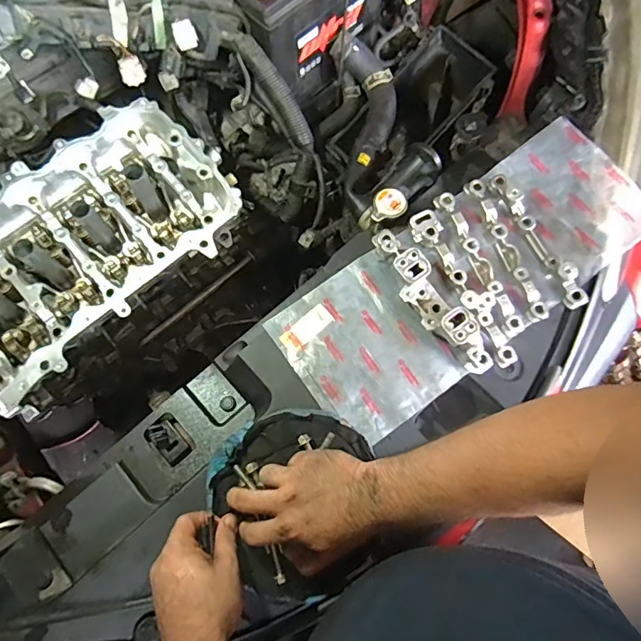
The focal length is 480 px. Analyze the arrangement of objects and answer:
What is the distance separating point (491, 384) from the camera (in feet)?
1.82

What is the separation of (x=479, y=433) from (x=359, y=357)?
0.622 feet

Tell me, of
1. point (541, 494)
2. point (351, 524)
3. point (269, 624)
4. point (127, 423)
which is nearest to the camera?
point (541, 494)

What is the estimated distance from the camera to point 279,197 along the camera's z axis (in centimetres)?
93.5

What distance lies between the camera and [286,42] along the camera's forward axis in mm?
673

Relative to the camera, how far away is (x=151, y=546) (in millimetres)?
499

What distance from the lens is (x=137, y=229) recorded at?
660mm

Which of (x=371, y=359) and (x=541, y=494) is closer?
(x=541, y=494)

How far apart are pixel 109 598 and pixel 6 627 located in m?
0.10

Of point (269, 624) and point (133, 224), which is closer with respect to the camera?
point (269, 624)

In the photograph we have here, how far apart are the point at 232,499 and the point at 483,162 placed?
0.55 m

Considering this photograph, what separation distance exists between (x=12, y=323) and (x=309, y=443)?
47.7 cm

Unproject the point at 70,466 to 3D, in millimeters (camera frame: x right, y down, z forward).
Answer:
(-760, 444, 1450)

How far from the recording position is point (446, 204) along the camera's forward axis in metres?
0.58

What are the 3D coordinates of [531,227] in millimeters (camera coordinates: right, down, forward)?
(258, -114, 584)

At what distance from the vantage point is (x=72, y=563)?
1.674ft

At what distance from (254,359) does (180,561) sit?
213 mm

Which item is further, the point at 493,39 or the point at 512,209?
the point at 493,39

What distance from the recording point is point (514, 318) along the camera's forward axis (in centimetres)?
55.7

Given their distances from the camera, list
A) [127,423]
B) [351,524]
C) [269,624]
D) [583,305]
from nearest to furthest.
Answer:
[351,524] → [269,624] → [583,305] → [127,423]

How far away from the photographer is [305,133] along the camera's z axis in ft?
2.34

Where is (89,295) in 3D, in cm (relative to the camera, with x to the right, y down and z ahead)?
(-31.8, -3.4, 65.7)

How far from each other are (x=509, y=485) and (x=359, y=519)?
13.7 cm
